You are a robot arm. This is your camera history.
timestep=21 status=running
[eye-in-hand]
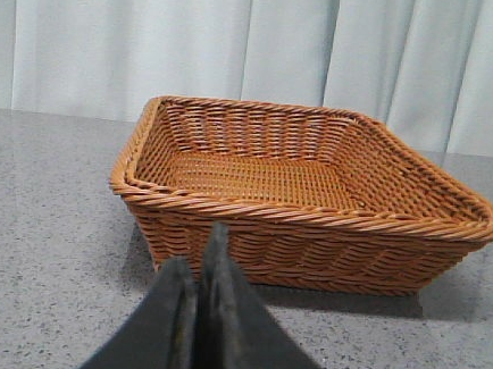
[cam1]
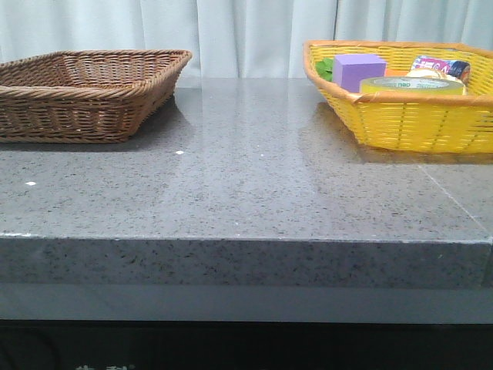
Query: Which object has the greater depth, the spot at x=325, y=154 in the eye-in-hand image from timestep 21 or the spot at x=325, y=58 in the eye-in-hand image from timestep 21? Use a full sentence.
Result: Between the spot at x=325, y=154 in the eye-in-hand image from timestep 21 and the spot at x=325, y=58 in the eye-in-hand image from timestep 21, the object deeper in the scene is the spot at x=325, y=58 in the eye-in-hand image from timestep 21.
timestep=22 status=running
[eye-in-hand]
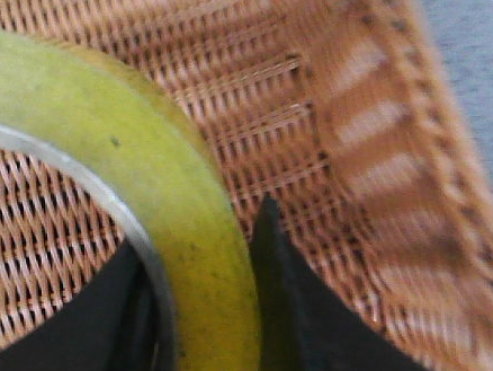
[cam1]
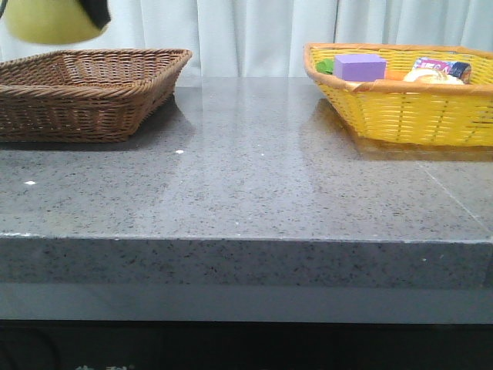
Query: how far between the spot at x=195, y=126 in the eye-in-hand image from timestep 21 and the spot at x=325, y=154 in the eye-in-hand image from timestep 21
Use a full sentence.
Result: A string stretched from the spot at x=195, y=126 in the eye-in-hand image from timestep 21 to the spot at x=325, y=154 in the eye-in-hand image from timestep 21 would measure 14.8 cm.
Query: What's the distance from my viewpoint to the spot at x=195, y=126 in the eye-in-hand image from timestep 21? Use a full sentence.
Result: The camera is separated from the spot at x=195, y=126 in the eye-in-hand image from timestep 21 by 61.7 cm.
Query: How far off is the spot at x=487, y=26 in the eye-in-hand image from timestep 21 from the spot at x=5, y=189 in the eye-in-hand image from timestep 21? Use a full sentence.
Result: The segment joining the spot at x=5, y=189 in the eye-in-hand image from timestep 21 and the spot at x=487, y=26 in the eye-in-hand image from timestep 21 has a length of 65.5 cm.
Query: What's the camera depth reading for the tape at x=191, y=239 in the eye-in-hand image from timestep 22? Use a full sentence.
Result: The tape at x=191, y=239 in the eye-in-hand image from timestep 22 sits 9.9 cm from the camera.
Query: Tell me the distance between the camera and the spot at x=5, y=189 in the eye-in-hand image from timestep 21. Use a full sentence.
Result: The camera depth at the spot at x=5, y=189 in the eye-in-hand image from timestep 21 is 47.8 cm.
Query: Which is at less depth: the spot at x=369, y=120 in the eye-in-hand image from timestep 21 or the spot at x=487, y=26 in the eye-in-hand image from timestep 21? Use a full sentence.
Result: Checking the spot at x=369, y=120 in the eye-in-hand image from timestep 21 against the spot at x=487, y=26 in the eye-in-hand image from timestep 21, the one with less depth is the spot at x=369, y=120 in the eye-in-hand image from timestep 21.
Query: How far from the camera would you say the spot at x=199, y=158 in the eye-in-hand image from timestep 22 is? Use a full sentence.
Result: The range from the camera to the spot at x=199, y=158 in the eye-in-hand image from timestep 22 is 9.8 cm.
